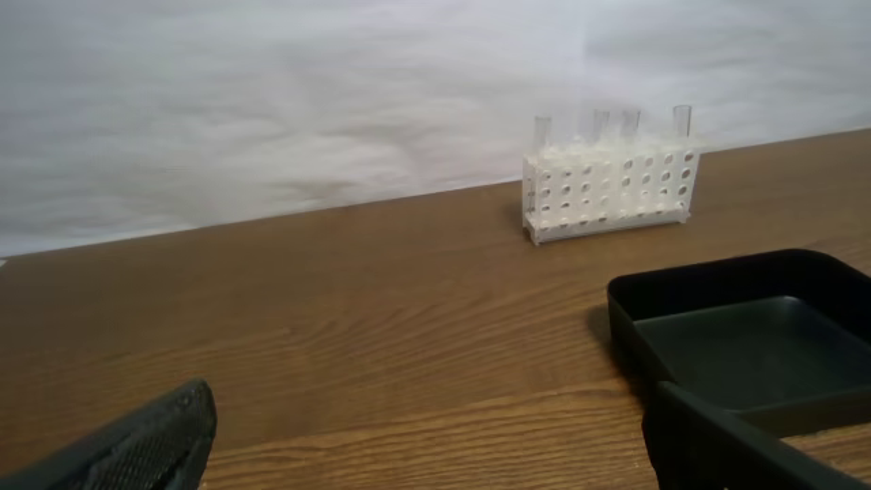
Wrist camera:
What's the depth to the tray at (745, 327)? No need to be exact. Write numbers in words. Three hundred forty-four millimetres.
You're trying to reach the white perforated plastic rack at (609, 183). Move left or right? Right.
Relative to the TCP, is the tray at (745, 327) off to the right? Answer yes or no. Yes.
